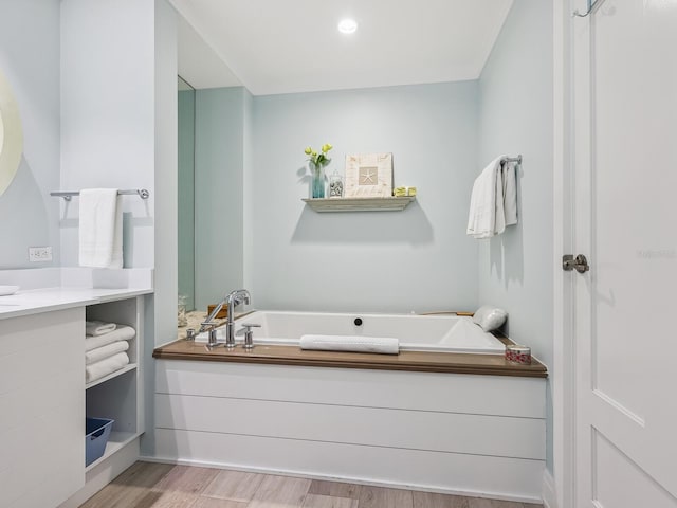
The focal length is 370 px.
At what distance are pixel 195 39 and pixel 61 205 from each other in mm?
1282

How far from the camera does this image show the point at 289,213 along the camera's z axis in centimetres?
308

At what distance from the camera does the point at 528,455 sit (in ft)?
5.30

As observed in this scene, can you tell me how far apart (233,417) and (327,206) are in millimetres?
1681

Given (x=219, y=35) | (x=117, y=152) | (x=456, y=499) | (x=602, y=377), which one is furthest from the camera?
(x=219, y=35)

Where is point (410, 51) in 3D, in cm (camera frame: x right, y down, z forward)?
(50, -141, 255)

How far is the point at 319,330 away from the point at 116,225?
5.06 ft

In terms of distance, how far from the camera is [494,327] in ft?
7.07

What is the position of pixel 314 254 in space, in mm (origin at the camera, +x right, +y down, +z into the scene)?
(-197, 4, 3041)

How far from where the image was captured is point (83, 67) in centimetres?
199

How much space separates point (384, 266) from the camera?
2.95 metres

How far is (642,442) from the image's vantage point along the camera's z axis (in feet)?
3.38

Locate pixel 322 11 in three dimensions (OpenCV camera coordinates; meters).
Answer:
(-0.10, -1.41, 2.13)

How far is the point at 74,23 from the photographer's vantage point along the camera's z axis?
1.99 m

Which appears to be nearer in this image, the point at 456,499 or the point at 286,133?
the point at 456,499

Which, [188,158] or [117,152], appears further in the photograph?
[188,158]

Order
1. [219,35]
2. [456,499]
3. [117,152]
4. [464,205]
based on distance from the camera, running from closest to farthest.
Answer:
[456,499], [117,152], [219,35], [464,205]

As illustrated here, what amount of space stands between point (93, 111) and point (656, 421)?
105 inches

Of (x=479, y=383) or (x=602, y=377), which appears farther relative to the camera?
(x=479, y=383)

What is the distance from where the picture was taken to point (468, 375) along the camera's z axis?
5.41 ft

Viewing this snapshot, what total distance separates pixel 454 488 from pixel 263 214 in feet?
7.64

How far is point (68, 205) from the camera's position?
2008 millimetres

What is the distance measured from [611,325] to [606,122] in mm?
666
